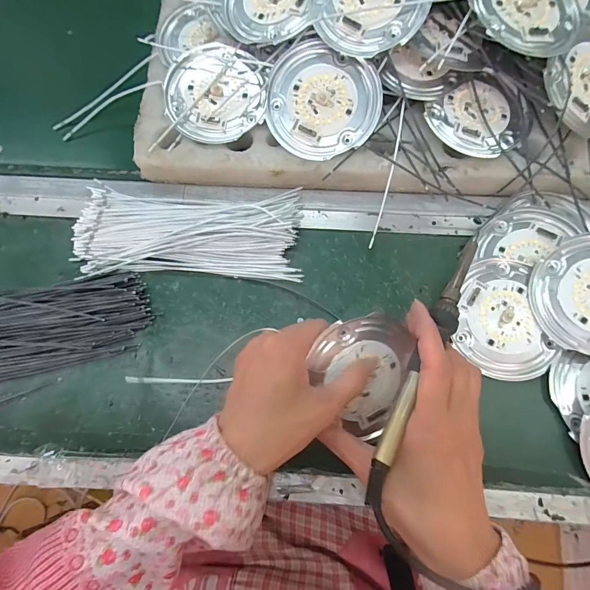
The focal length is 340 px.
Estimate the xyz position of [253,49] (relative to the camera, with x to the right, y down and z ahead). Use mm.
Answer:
(-40, -239, 336)

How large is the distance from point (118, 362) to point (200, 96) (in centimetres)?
26.2

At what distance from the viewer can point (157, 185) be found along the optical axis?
13.64 inches

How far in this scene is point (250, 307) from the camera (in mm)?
313

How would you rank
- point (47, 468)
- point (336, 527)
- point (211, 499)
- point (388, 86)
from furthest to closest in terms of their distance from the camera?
point (336, 527)
point (388, 86)
point (47, 468)
point (211, 499)

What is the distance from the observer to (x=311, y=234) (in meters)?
0.335

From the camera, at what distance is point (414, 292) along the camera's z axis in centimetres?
31.7

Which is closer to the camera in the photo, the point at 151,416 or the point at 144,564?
the point at 144,564

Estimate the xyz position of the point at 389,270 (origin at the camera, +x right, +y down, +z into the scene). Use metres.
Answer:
(0.089, -0.023, 0.324)

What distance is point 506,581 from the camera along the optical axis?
19.9cm

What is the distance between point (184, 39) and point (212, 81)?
72 mm

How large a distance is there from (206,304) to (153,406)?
0.317ft

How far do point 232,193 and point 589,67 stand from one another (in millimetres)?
350

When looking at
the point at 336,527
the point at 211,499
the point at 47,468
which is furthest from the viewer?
the point at 336,527

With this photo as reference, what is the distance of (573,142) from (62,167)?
50.4cm

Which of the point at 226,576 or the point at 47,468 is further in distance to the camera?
the point at 226,576

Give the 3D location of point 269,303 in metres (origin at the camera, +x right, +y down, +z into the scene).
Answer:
(-0.023, 0.008, 0.314)

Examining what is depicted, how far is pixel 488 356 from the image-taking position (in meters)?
0.297

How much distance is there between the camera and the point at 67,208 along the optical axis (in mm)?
340

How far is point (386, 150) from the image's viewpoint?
333 mm

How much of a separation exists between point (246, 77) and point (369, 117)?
12.7 cm

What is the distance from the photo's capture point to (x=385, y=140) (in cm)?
32.7

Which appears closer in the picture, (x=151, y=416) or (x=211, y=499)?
(x=211, y=499)
